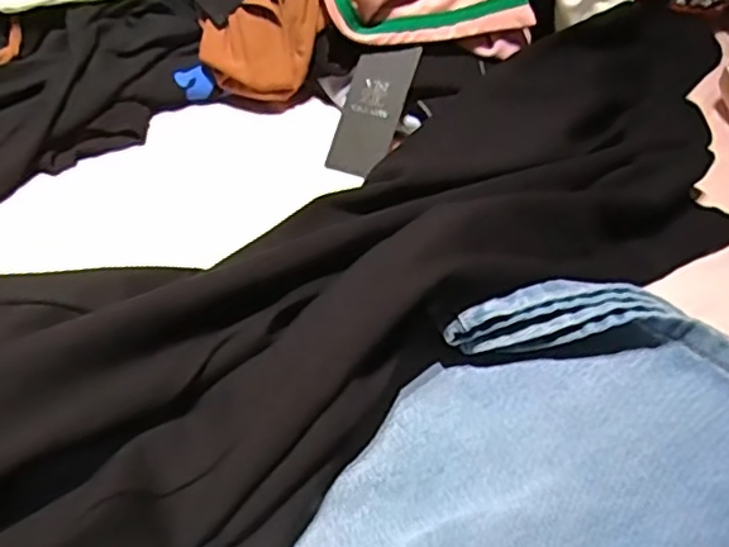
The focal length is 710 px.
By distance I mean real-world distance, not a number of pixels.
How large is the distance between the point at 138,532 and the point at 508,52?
1.401 ft

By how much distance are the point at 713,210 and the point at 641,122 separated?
0.082m

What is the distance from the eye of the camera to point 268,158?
0.552m

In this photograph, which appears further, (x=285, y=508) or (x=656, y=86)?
(x=656, y=86)

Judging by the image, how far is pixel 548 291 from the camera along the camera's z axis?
365mm

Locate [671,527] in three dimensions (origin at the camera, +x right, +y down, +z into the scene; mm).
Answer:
(131, 108, 304)

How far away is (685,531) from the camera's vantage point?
0.991ft

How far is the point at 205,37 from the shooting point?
0.570 metres

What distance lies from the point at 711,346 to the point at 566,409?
0.080m

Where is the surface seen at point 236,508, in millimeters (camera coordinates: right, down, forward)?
(-53, 97, 294)

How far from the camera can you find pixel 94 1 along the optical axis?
0.595 metres

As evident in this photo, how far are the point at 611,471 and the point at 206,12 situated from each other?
453mm

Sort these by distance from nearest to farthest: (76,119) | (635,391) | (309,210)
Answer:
(635,391), (309,210), (76,119)

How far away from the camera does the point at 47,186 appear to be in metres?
0.505

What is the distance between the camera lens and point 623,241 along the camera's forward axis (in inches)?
18.34

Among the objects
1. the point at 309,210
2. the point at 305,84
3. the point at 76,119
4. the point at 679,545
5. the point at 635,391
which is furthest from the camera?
the point at 305,84

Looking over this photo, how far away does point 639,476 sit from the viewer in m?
0.321

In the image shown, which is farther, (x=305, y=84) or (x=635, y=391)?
(x=305, y=84)

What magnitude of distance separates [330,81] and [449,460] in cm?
35.3

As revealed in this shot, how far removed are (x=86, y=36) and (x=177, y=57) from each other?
74 millimetres

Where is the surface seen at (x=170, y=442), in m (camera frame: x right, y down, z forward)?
(-0.087, 0.076, 0.318)

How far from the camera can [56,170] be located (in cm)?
51.5

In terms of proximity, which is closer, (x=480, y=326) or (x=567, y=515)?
(x=567, y=515)
